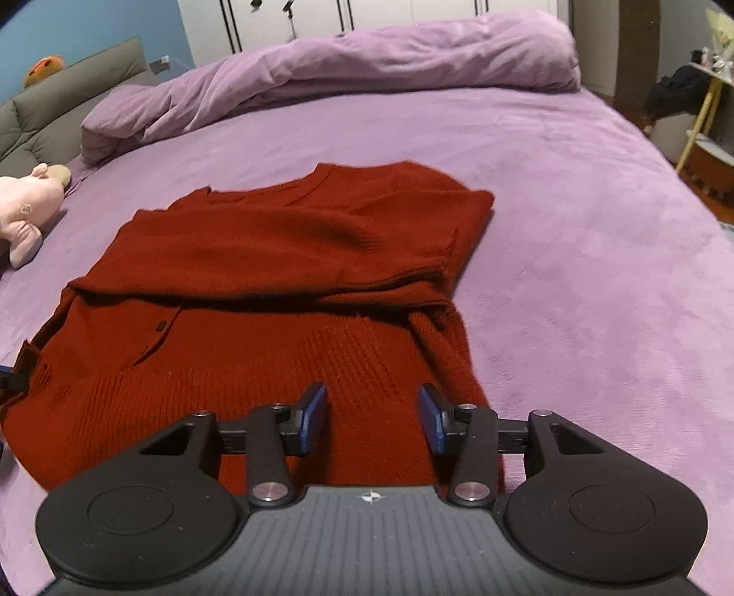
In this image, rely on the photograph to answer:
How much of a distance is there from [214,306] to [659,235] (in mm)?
396

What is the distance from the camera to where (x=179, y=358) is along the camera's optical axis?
0.683 ft

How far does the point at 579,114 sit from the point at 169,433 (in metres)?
0.679

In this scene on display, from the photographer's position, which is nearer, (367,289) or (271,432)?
(271,432)

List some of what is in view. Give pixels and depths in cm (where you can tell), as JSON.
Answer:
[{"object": "rolled purple duvet", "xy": [344, 68], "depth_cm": 63.3}, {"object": "pink plush toy", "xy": [27, 206]}, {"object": "sweater", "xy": [275, 274], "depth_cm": 23.4}]

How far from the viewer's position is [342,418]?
166mm

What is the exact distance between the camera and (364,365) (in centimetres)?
18.7

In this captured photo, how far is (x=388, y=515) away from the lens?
51 millimetres

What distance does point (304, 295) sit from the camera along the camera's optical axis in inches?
8.81

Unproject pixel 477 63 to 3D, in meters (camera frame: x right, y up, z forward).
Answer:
(0.229, 0.540, 0.570)

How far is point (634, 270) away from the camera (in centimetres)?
20.9

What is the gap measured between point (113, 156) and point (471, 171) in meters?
1.248

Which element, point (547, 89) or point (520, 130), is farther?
point (547, 89)

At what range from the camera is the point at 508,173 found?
323mm

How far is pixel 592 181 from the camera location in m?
0.297

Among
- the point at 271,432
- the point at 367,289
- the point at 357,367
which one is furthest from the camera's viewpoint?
the point at 367,289

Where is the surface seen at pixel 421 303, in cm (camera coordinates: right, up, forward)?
(2.9, 0.5, 19.8)

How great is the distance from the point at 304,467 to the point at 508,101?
663mm
